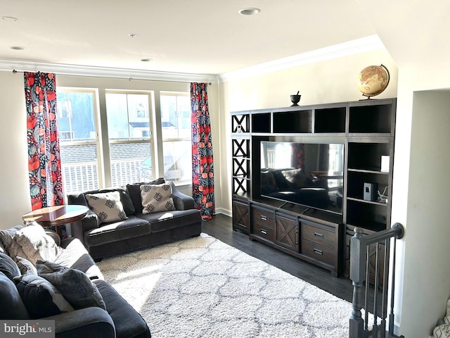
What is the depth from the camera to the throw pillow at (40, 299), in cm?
185.3
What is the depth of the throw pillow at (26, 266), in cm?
242.2
